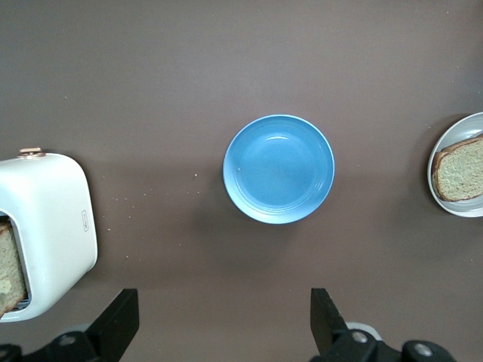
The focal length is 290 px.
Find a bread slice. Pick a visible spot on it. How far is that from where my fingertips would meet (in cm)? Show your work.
Where the fingertips would meet: pixel (225, 294), depth ≈ 16.4 cm
Bread slice: pixel (458, 162), depth ≈ 52.8 cm
Forward = object depth - fingertip depth = 52.8 - 16.4 = 36.4 cm
Right of the fingertips ≈ 40.1 cm
Down from the fingertips ≈ -10.2 cm
Total distance = √(forward² + right² + down²) = √(36.4² + 40.1² + (-10.2)²) = 55.1 cm
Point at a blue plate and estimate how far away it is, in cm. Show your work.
Location: (279, 165)
Edge pixels: (239, 208), (318, 130)
Apparent span = √((318 - 239)² + (208 - 130)²) = 111 px
Physical span ≈ 19.6 cm
Depth = focal length · physical span / apparent span = 290 · 19.6 / 111 = 51.2 cm
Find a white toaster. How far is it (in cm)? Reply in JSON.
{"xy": [44, 190], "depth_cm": 40.8}
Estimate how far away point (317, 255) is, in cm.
58.5
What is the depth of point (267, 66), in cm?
50.1
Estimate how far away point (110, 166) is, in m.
0.529
